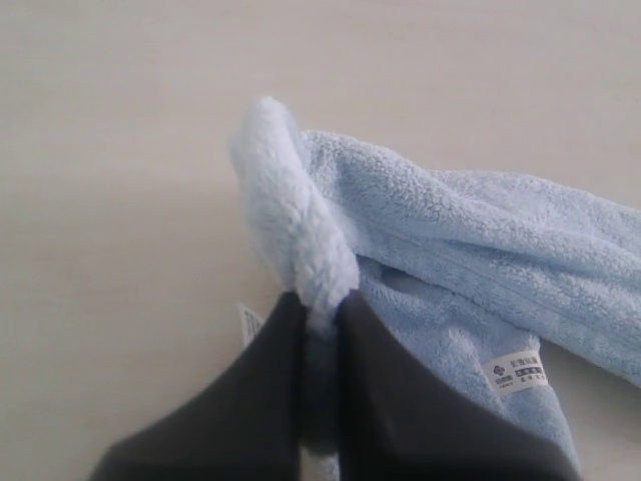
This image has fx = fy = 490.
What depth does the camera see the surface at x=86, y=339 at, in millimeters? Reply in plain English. The z-distance from the camera to the surface at x=86, y=339 is 251 mm.
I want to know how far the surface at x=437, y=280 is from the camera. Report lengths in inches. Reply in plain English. The surface at x=437, y=280 appears at a camera distance of 11.5 in.
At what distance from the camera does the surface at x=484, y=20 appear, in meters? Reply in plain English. Relative to the camera, the surface at x=484, y=20 sits at a depth of 0.514 m.
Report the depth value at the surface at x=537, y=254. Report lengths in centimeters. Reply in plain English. The surface at x=537, y=254 sits 27.9 cm from the camera.
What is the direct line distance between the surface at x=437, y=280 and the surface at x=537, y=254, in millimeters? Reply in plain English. The Euclidean distance from the surface at x=437, y=280 to the surface at x=537, y=254 measures 57 mm.
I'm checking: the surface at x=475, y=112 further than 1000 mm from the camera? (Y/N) N.
